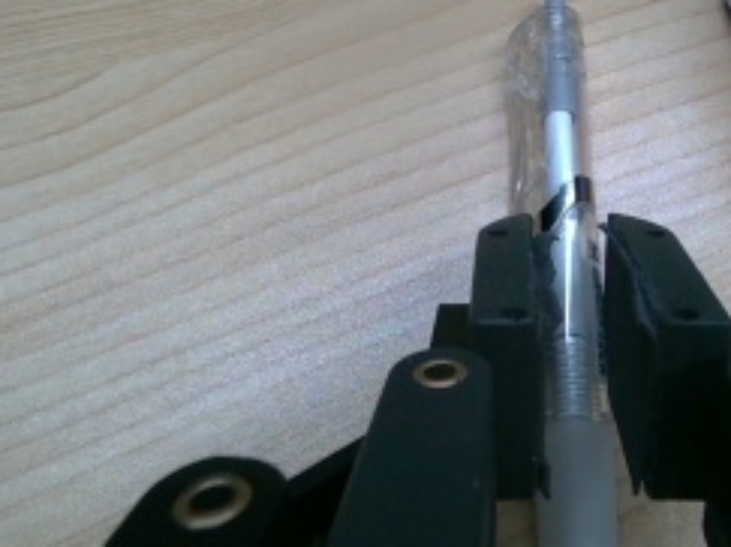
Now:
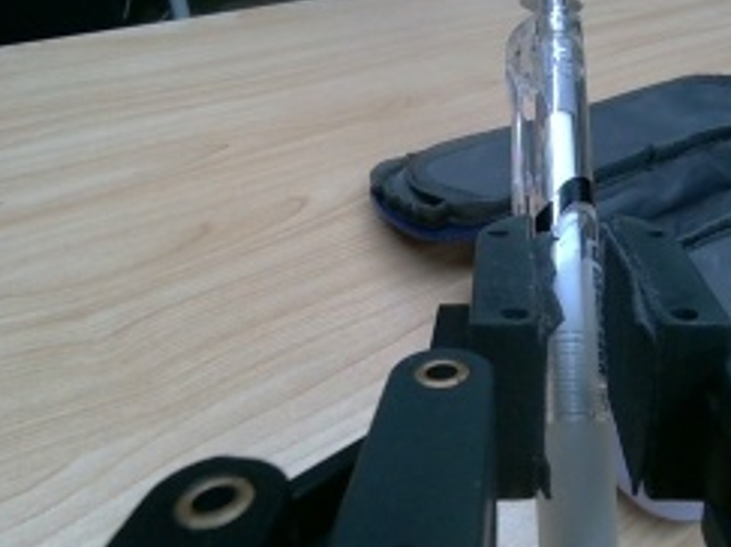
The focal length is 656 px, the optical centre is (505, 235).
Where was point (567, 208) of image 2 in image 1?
moved
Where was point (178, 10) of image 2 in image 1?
out of view
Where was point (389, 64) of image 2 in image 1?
out of view
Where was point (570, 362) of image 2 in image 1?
moved
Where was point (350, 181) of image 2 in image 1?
out of view
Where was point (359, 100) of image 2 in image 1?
out of view
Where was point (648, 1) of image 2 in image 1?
out of view
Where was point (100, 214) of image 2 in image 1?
out of view
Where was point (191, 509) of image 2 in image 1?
on the gripper
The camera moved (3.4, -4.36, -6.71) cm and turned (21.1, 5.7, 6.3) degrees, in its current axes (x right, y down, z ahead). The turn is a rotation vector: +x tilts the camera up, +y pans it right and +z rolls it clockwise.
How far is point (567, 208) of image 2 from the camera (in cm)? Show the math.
Same point in image 1: it moved, so can't triangulate
Estimated depth: about 10.9 cm
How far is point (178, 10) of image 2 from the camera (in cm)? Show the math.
Same point in image 1: out of view, so can't triangulate
Estimated depth: about 166.7 cm
